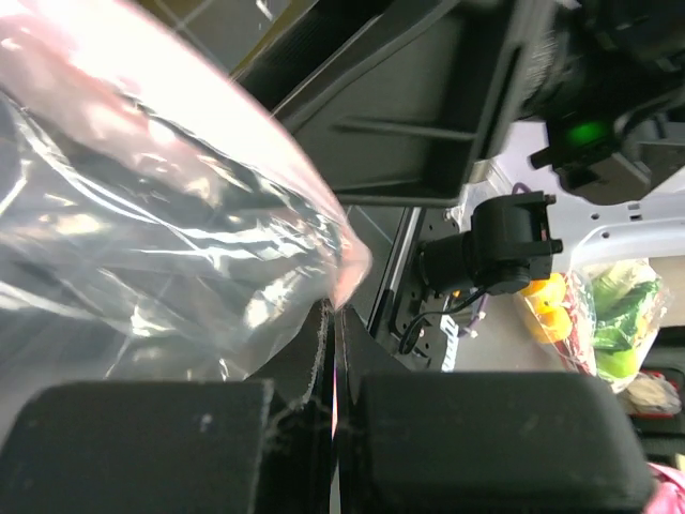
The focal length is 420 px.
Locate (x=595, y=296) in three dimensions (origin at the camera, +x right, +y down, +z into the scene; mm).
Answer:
(442, 64, 731)

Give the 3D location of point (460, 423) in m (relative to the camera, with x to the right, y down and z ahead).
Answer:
(0.009, 0.012, 0.032)

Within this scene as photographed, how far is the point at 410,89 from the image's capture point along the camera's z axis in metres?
0.132

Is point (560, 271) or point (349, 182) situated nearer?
point (349, 182)

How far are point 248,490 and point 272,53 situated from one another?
0.135m

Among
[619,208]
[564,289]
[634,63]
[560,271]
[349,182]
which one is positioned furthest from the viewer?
[564,289]

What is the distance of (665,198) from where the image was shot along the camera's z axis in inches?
13.11

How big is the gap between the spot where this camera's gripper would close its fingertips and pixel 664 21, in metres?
0.169

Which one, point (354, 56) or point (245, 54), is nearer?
point (354, 56)

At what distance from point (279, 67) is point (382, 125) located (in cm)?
4.0

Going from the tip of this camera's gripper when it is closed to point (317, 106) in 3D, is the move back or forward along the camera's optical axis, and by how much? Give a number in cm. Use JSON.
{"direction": "back", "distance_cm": 3.1}

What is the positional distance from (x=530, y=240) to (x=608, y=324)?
457mm

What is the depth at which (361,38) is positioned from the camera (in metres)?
0.119

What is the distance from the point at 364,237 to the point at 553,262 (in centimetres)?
17.9

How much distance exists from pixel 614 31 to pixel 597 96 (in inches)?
1.56

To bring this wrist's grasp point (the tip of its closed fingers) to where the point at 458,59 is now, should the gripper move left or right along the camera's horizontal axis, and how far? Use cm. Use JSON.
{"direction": "right", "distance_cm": 4.0}

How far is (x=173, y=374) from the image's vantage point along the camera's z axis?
0.625 feet

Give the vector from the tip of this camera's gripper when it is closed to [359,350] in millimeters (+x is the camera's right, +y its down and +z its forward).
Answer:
(7, 3, -51)

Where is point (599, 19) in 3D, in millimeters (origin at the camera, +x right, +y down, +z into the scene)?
(103, -96, 167)

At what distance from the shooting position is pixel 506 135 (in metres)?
0.146

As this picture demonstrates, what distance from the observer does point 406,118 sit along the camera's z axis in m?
0.137

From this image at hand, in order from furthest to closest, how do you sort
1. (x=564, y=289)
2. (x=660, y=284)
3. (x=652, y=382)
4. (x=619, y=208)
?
(x=652, y=382) > (x=660, y=284) > (x=564, y=289) > (x=619, y=208)

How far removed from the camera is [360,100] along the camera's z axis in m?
0.125

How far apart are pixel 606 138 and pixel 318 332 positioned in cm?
18.5

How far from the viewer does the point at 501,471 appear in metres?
0.030

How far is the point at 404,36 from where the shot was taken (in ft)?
0.388

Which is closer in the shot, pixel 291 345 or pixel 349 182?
pixel 291 345
